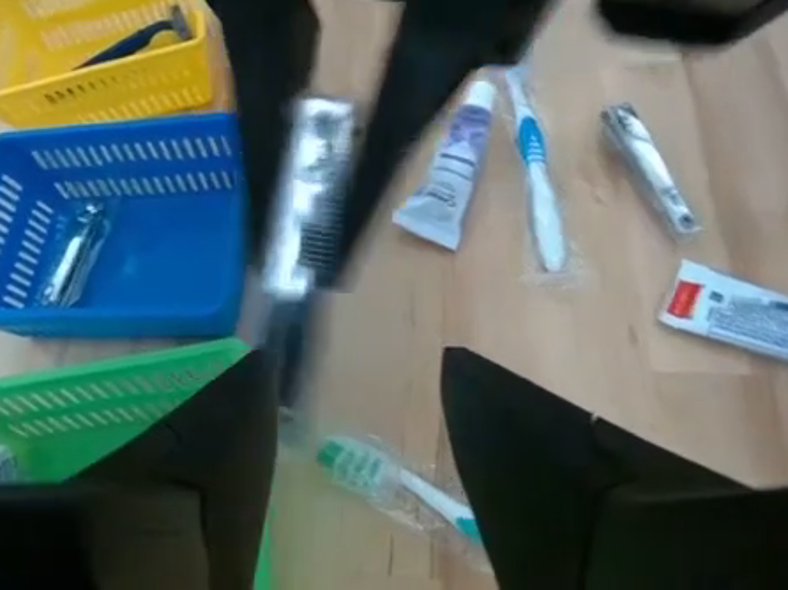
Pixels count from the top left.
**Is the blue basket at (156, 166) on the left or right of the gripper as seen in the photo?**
Left.

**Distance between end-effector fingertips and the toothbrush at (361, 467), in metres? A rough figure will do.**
0.15 m.

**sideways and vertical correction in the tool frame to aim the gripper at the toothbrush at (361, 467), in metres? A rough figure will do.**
Right 0.01 m and down 0.11 m.

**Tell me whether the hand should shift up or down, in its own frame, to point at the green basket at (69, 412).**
Down.

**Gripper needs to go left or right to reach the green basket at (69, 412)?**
Left.

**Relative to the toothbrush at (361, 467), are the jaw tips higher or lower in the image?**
Higher.

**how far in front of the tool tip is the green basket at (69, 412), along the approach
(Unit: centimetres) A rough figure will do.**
13 cm.

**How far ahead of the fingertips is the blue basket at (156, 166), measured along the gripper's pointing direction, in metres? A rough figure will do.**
0.23 m.

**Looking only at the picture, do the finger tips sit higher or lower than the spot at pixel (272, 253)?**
Lower.

